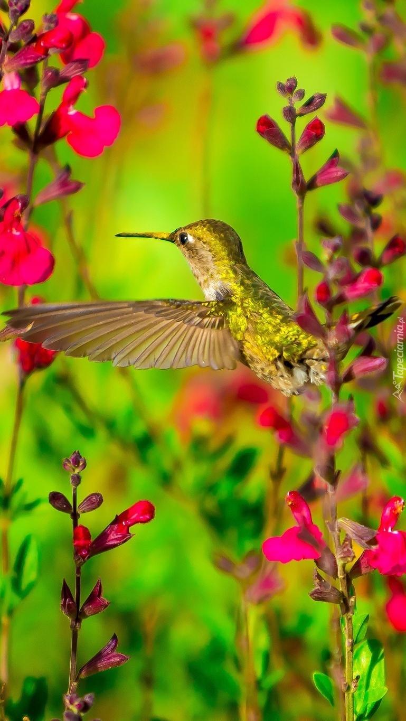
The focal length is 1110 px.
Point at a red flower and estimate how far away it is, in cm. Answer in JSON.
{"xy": [118, 529], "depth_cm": 21.6}
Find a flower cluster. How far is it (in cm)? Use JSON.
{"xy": [96, 593], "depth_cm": 20.4}
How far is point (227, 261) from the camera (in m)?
0.29
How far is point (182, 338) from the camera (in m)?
0.26
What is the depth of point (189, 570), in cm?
32.2
